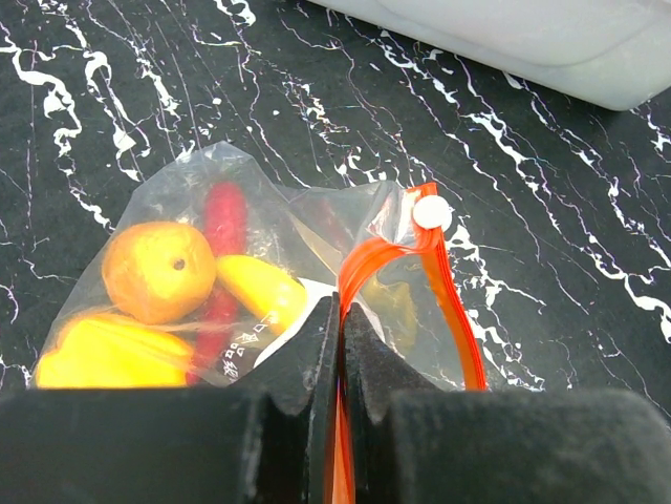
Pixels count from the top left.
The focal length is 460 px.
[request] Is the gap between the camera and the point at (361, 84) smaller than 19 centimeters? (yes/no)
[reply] no
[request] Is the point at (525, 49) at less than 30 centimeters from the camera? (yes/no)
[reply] no
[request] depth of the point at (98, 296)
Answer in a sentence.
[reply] The distance from the camera to the point at (98, 296) is 31.4 centimeters.
